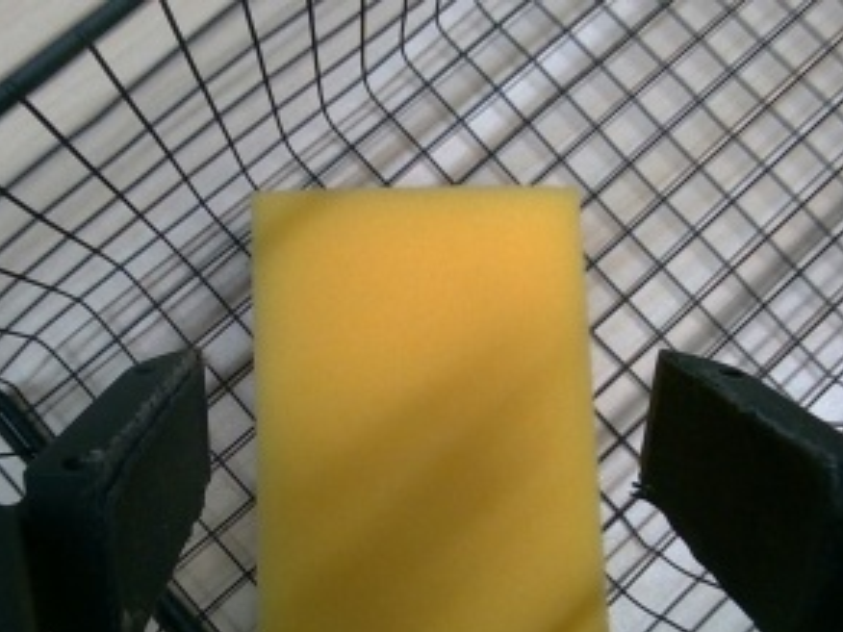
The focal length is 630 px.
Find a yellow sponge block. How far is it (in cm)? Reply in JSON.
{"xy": [428, 546], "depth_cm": 12.1}
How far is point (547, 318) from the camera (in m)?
0.13
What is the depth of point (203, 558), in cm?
15.2
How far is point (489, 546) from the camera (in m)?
0.12
